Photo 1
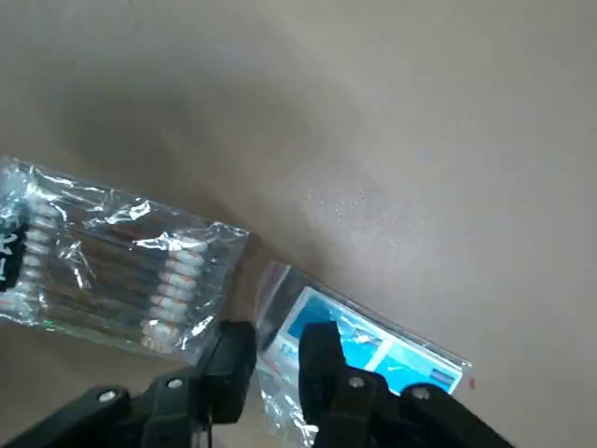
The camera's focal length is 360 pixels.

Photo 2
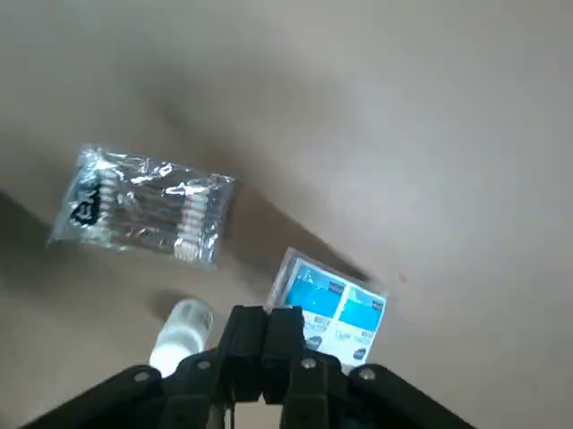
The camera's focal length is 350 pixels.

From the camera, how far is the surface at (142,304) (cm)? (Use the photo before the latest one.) 17.0 centimeters
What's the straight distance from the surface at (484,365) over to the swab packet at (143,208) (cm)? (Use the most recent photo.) 30.8 centimeters
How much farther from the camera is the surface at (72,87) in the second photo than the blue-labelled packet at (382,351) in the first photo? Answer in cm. 4.0 centimeters
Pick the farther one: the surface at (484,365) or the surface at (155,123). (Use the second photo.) The surface at (484,365)
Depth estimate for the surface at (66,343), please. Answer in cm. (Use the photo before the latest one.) 17.1 centimeters
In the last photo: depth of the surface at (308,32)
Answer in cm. 22.1 centimeters
